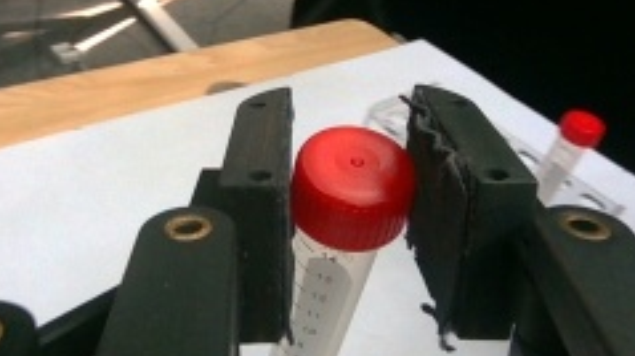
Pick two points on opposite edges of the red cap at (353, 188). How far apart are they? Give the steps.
Actual size ≈ 2.0 cm
Edge pixels: (353, 128), (353, 251)
Size in the image = 251 - 128 = 123 px
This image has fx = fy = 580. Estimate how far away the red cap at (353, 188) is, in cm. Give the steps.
Distance from the camera = focal length * actual size / size in the image = 580 * 2.0 / 123 = 9.4 cm
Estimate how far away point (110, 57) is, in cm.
159.9
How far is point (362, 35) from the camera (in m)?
0.683
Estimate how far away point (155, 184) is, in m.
0.393
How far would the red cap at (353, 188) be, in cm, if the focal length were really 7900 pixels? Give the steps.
Distance from the camera = focal length * actual size / size in the image = 7900 * 2.0 / 123 = 128.5 cm
